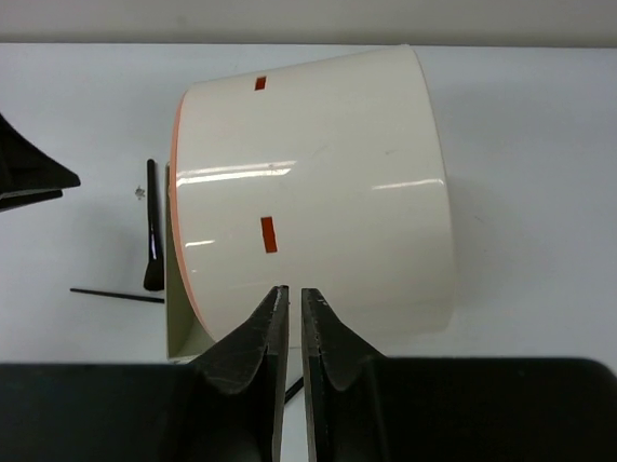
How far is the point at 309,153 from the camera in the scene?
10.24 inches

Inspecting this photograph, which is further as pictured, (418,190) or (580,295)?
(580,295)

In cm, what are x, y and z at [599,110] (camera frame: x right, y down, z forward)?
(33.7, -14.0, 50.2)

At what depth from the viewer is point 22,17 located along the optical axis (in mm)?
699

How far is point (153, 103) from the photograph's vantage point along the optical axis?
0.638 meters

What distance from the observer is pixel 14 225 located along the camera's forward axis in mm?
607

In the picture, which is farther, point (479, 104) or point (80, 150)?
point (80, 150)

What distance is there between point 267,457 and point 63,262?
0.573 metres

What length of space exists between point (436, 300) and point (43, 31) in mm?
800

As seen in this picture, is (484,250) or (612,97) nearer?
(484,250)

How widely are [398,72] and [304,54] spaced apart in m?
0.376

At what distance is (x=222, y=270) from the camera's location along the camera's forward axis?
0.265 meters

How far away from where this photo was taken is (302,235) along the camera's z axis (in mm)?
258

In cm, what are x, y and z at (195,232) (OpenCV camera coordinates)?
(-7.0, 0.1, 26.1)

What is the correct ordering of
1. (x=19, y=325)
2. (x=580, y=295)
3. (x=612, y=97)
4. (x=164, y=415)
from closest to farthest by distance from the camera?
(x=164, y=415) → (x=580, y=295) → (x=612, y=97) → (x=19, y=325)

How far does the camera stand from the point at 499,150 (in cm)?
50.7

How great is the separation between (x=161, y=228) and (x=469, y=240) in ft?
1.244

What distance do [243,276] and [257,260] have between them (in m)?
0.015

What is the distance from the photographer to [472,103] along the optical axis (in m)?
0.535

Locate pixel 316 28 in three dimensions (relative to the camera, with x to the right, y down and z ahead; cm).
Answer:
(1.1, -28.5, 60.0)

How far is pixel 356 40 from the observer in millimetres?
607

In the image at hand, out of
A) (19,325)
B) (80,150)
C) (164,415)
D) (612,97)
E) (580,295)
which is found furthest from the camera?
(80,150)

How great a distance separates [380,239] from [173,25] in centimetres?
56.4
